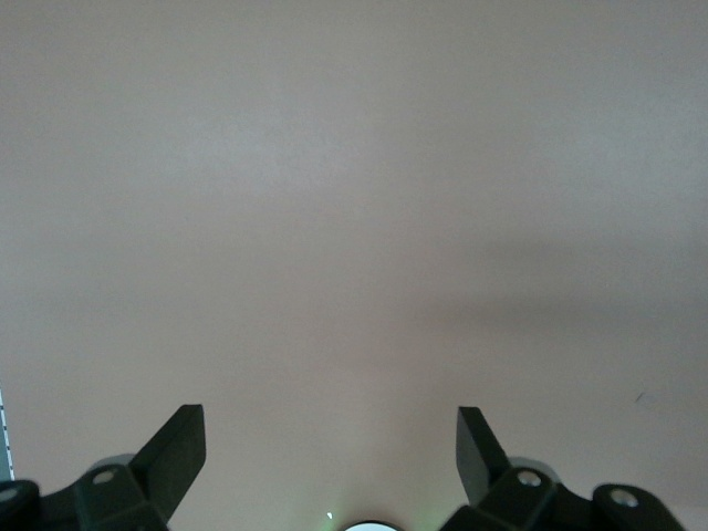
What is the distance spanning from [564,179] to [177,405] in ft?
2.24

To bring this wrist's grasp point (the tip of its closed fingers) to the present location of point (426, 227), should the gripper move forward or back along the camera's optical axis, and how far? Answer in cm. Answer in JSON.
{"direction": "forward", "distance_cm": 44.4}

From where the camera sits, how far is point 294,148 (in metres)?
0.61

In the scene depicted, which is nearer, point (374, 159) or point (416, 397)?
point (374, 159)

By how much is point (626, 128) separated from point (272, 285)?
53.4cm

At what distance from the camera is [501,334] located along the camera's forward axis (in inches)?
24.69

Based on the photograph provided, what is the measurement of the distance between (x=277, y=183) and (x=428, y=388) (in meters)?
0.38

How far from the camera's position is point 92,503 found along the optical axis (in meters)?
0.10

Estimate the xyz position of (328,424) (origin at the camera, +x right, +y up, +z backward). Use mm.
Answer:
(-47, -245, -680)

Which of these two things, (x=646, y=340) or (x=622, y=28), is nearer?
(x=622, y=28)

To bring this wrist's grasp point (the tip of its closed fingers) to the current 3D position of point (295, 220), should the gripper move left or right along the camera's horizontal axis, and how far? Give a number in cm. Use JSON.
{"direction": "left", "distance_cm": 7.9}

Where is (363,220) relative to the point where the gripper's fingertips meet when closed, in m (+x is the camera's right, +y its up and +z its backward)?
(0.019, 0.133, -0.451)

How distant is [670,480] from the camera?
25.38 inches

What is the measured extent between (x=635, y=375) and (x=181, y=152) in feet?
2.42

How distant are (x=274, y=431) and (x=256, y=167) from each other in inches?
16.42

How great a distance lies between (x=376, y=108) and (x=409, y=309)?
0.29m

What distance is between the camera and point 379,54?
0.57 meters

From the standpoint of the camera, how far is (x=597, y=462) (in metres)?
0.65

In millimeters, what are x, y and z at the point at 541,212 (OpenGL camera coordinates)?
(254, 79, -591)

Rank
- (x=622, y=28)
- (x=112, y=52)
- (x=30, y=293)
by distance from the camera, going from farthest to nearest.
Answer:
(x=30, y=293) > (x=112, y=52) > (x=622, y=28)

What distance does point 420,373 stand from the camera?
2.132ft

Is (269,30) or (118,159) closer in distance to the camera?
(269,30)

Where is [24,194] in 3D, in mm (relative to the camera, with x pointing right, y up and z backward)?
(-517, 118, -660)

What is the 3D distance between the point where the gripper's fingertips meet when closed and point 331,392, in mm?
522

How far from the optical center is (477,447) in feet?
0.40

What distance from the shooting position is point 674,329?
0.60m

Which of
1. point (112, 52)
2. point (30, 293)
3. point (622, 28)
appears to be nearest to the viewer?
point (622, 28)
